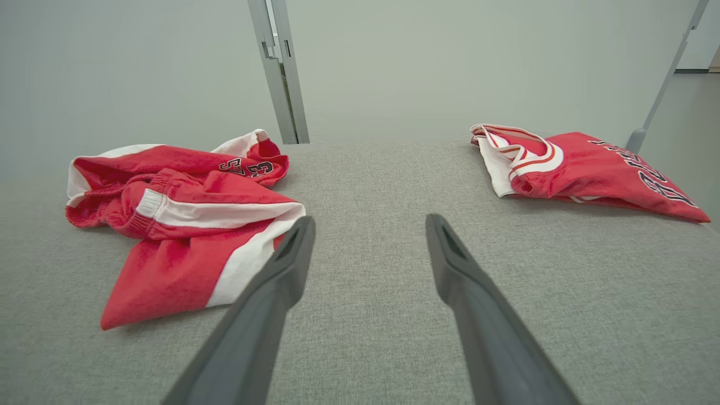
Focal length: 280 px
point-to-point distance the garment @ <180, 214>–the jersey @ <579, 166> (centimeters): 38.0
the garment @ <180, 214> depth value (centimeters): 22.9
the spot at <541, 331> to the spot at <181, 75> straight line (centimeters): 85.6
